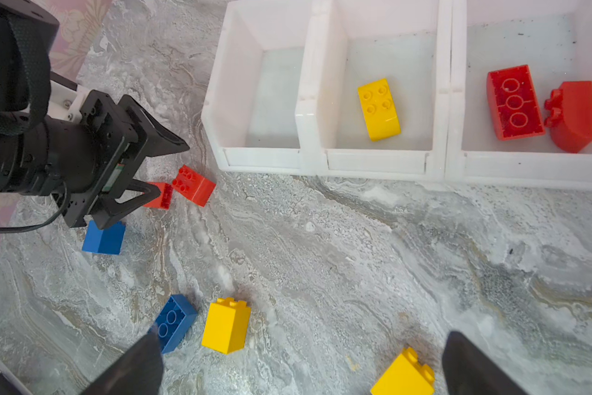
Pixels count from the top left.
If the yellow round-ended plastic brick seen at (379,109) and the red slope-topped plastic brick seen at (570,116) exchange spots in this image, where does the red slope-topped plastic brick seen at (570,116) sit relative to the yellow round-ended plastic brick seen at (379,109), left or right? Left
If the red slope-topped plastic brick seen at (570,116) were packed so it is in the same image column as the yellow round-ended plastic brick seen at (379,109), would that mean pushing it right? No
